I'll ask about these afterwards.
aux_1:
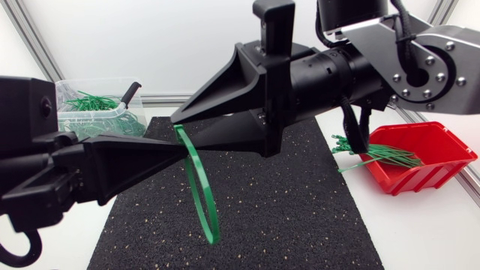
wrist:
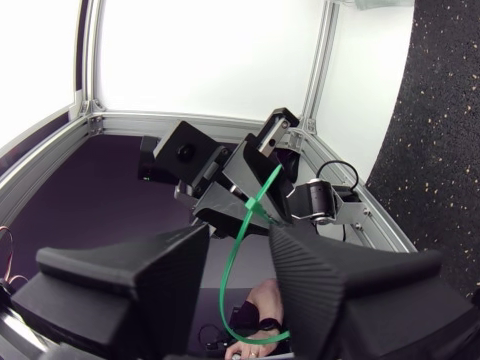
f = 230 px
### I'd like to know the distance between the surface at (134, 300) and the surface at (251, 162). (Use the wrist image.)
approx. 13.6 centimetres

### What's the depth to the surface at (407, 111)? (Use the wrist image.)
approx. 31.9 centimetres

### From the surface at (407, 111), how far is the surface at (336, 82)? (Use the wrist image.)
approx. 31.0 centimetres

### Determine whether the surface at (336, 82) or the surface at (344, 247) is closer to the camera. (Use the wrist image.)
the surface at (344, 247)

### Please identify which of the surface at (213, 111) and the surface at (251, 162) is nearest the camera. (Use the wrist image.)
the surface at (251, 162)

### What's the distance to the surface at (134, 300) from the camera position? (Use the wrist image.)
approx. 5.1 centimetres

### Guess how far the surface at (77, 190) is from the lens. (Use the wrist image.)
approx. 159.7 centimetres

